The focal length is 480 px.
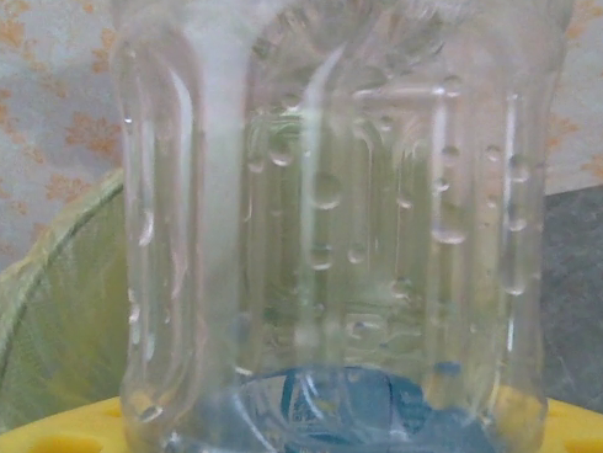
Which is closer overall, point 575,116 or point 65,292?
point 65,292

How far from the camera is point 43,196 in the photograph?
538mm

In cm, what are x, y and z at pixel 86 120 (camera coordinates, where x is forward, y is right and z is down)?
(45.5, -19.7, -9.8)

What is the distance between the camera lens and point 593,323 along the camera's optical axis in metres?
0.443

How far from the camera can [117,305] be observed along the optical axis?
33.4cm

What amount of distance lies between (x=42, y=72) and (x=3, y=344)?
0.249 m

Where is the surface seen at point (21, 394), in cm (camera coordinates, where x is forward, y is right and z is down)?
(26.4, -14.9, 8.9)

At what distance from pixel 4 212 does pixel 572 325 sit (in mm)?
617

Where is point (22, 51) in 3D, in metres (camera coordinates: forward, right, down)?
(0.400, -0.224, -0.141)

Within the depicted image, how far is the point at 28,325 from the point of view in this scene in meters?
0.282

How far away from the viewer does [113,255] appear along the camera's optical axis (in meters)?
0.329

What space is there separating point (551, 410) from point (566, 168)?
19.74 inches

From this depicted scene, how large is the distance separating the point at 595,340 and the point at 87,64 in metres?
0.514

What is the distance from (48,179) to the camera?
0.518 m

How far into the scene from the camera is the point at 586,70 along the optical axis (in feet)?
1.348

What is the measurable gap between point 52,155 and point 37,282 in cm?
24.2

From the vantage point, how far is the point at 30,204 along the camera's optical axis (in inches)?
21.63

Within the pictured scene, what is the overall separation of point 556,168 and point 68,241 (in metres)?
0.472

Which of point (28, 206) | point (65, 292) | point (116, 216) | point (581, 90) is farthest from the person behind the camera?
point (28, 206)

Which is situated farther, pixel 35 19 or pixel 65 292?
pixel 35 19

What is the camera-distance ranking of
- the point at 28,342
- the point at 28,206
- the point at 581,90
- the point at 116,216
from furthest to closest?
the point at 28,206 → the point at 581,90 → the point at 116,216 → the point at 28,342

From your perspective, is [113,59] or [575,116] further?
[575,116]

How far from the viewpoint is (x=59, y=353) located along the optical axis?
0.968ft
